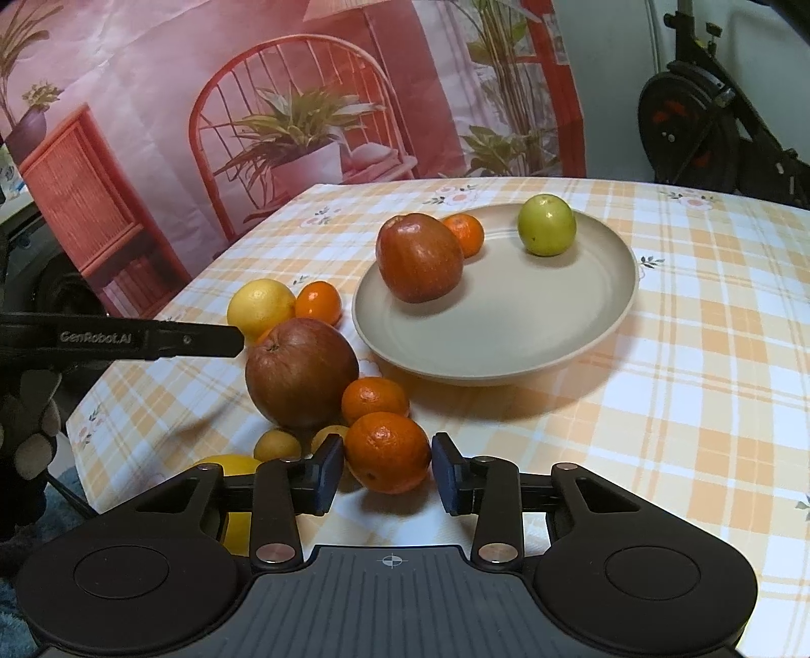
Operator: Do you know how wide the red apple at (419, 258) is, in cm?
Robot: 6.0 centimeters.
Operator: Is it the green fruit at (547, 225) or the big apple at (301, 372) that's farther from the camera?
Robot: The green fruit.
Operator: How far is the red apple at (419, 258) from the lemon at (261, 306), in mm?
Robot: 125 millimeters.
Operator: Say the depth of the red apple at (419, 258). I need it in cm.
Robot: 24.4 centimeters.
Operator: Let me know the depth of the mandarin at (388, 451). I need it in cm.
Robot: 13.3 centimeters.
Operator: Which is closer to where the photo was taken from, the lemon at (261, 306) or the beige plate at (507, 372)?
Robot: The beige plate.
